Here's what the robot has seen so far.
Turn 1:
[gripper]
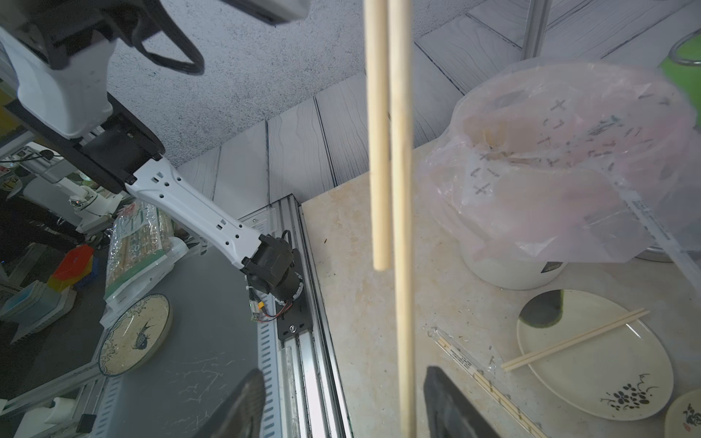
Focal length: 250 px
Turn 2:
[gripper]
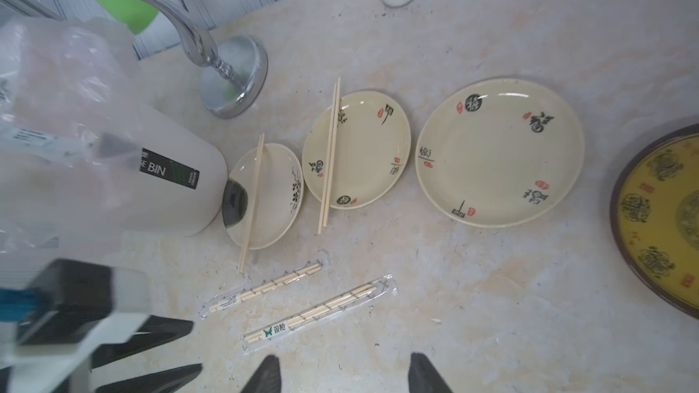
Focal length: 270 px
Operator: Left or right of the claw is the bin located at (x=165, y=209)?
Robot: Left.
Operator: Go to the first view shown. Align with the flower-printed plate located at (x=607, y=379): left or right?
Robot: Right.
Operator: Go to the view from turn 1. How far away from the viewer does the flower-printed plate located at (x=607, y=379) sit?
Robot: 300 mm.
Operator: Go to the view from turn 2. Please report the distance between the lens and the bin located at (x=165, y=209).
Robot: 359 mm.
